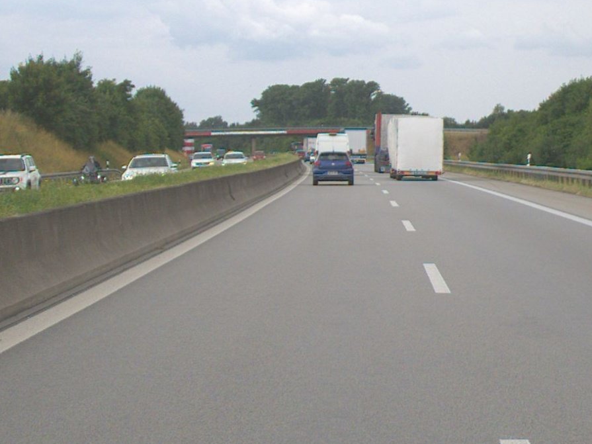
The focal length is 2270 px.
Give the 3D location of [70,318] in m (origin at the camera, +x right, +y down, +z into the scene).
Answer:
(-1.93, 0.82, 19.51)

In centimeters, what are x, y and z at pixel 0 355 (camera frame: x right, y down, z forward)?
(-212, 95, 1637)

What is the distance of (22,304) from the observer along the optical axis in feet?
65.4

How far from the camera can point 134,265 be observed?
1110 inches

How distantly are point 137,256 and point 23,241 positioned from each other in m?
7.42

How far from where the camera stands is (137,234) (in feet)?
99.3

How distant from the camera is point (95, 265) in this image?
25196 millimetres

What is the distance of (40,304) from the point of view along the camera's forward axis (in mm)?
20833

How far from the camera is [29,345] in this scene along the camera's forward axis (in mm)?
17263

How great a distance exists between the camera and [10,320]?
19.4m

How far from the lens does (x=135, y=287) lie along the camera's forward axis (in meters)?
24.0

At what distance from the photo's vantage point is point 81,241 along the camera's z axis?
2516 cm

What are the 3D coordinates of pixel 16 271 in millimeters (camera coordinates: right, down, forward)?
(-2535, 446, 20695)
